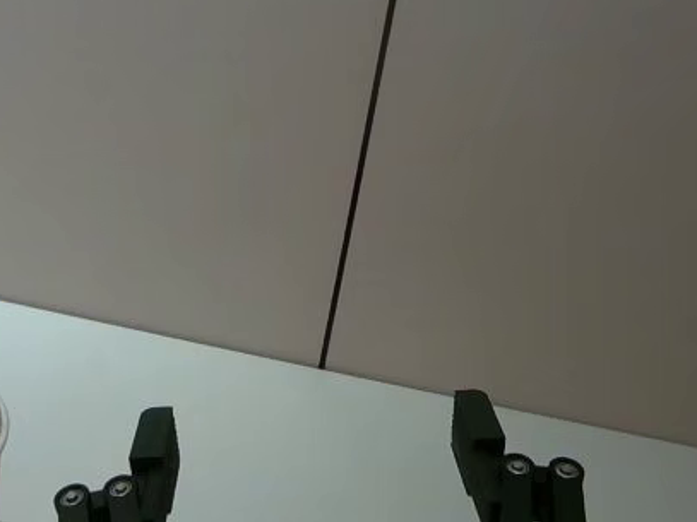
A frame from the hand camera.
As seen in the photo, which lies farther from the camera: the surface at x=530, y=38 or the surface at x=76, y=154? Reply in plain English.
Between the surface at x=76, y=154 and the surface at x=530, y=38, the one that lies farther from the camera is the surface at x=76, y=154.
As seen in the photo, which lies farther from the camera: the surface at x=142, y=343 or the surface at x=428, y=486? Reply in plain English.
Between the surface at x=428, y=486 and the surface at x=142, y=343, the one that lies farther from the camera is the surface at x=142, y=343.
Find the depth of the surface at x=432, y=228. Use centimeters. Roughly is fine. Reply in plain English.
Seen from the camera, the surface at x=432, y=228 lies at a depth of 44 cm.
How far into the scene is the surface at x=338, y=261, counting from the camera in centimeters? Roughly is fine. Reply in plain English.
From the viewpoint of this photo, the surface at x=338, y=261 is 46 cm away.
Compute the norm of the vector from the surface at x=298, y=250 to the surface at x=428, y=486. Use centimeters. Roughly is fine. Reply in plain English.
The direct distance between the surface at x=298, y=250 and the surface at x=428, y=486 works out to 17 cm.
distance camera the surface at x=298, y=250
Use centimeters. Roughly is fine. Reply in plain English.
The distance between the camera and the surface at x=298, y=250 comes out to 46 cm.
